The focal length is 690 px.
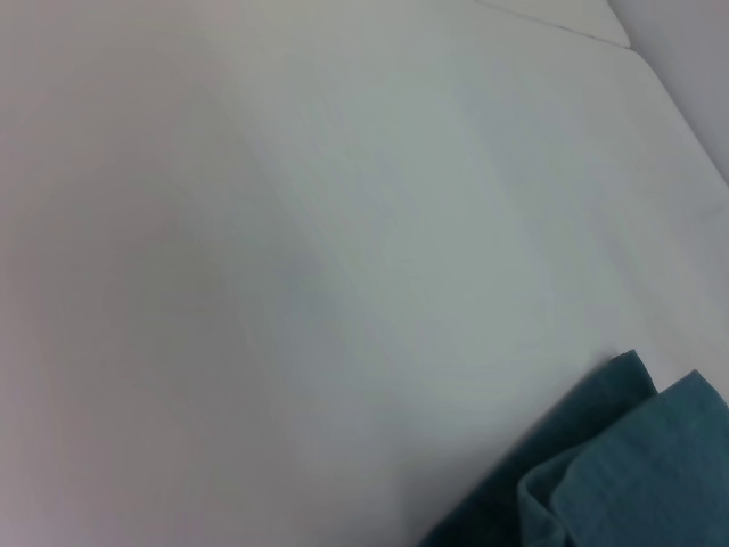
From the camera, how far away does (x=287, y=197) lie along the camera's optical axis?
0.884 ft

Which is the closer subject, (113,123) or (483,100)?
(113,123)

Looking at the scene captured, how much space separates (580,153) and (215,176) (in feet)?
1.038

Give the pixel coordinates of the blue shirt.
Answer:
[638,456]

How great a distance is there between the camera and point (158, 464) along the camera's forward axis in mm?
185

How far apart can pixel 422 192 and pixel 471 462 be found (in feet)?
0.430

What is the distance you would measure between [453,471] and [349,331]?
0.209 ft

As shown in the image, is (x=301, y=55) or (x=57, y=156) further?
(x=301, y=55)

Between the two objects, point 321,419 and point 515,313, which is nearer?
point 321,419

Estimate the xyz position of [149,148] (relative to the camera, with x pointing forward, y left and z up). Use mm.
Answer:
(236, 70, 44)

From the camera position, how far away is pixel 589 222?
1.436 ft

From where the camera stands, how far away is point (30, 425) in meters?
0.170

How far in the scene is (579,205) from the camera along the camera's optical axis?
0.440m

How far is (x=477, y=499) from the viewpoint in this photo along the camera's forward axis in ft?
0.837

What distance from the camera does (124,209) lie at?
8.57 inches

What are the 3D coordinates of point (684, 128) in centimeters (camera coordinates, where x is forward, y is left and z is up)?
(68.2, -31.8, 14.6)

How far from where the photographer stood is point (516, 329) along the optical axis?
1.071 feet

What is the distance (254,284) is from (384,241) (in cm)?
7.7
